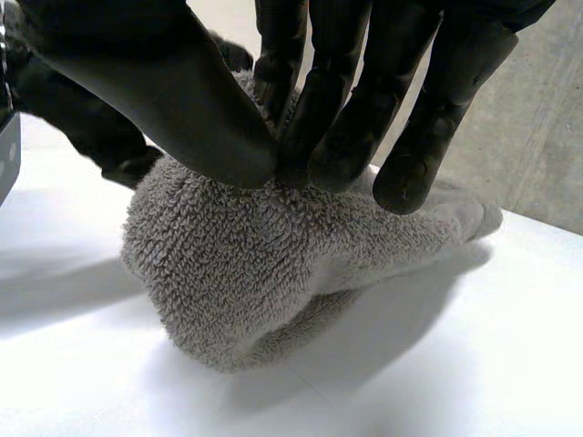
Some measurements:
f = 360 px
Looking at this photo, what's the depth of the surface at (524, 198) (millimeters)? 588 millimeters.
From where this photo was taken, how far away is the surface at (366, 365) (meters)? 0.312 meters.
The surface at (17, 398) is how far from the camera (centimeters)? 26.6 centimeters.
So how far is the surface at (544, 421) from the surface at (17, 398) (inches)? 16.0 inches.
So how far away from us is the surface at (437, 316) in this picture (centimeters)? 37.3 centimeters.
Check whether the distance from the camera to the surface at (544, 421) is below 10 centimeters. Nope.
